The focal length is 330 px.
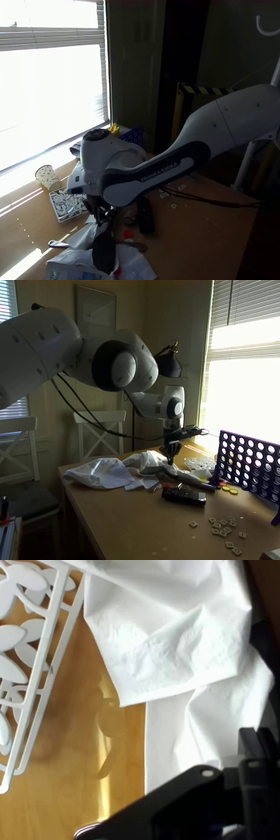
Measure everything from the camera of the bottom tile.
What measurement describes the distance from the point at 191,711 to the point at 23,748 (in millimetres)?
132

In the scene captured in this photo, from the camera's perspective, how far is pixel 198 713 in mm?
191

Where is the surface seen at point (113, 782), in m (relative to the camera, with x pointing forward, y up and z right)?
(0.261, -0.063, -0.020)

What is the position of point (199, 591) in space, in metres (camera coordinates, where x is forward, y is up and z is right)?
(0.177, 0.058, 0.032)

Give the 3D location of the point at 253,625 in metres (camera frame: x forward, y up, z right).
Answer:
(0.178, 0.042, 0.063)

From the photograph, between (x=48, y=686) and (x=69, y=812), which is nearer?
(x=48, y=686)

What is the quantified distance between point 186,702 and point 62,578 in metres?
0.102

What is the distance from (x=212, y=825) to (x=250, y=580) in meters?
0.140

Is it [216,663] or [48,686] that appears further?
[48,686]

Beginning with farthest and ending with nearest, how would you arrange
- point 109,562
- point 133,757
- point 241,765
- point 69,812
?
point 69,812 > point 133,757 > point 109,562 > point 241,765

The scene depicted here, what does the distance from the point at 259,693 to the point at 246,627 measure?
3.5 centimetres

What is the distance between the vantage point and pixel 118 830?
9.3 centimetres

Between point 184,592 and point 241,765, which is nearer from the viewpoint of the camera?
point 241,765

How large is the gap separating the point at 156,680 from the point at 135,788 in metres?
0.097

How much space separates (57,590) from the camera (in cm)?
18.1

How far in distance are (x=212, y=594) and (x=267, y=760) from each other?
0.095 metres

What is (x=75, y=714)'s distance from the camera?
248 mm

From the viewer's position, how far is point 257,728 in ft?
0.514

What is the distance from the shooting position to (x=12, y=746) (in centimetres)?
22.4

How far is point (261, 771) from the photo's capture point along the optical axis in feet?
0.376

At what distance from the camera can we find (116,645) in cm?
20.9

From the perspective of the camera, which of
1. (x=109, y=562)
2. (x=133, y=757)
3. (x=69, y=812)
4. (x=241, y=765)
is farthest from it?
(x=69, y=812)

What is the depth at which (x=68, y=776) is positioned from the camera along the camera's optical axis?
10.50 inches
